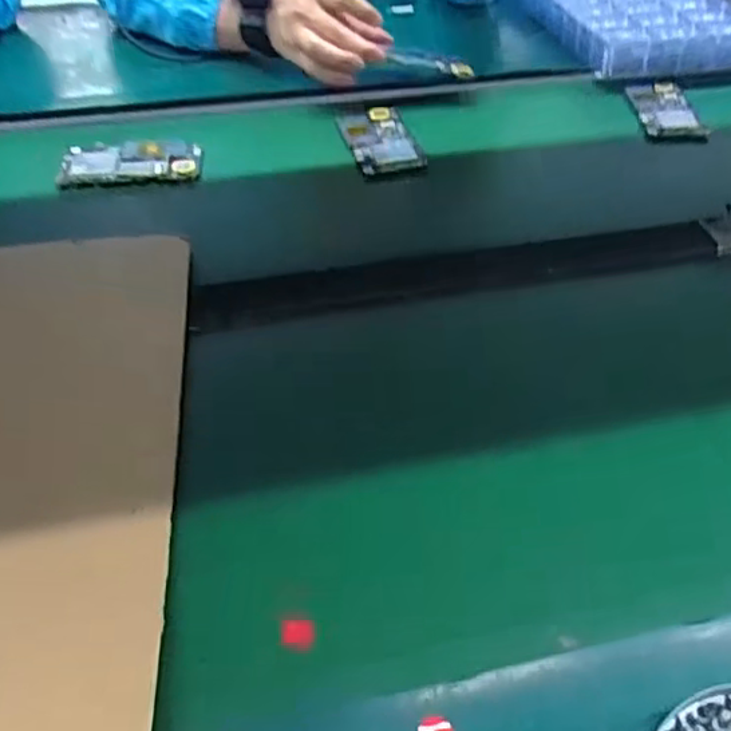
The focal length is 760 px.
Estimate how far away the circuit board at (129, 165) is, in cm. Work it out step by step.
Edges: (59, 168), (202, 159)
Physical size ≈ 13.2 cm
Size in the image = sqrt((202 - 59)^2 + (168 - 159)^2) = 143 px
Distance = focal length * physical size / size in the image = 760 * 13.2 / 143 = 70.2 cm
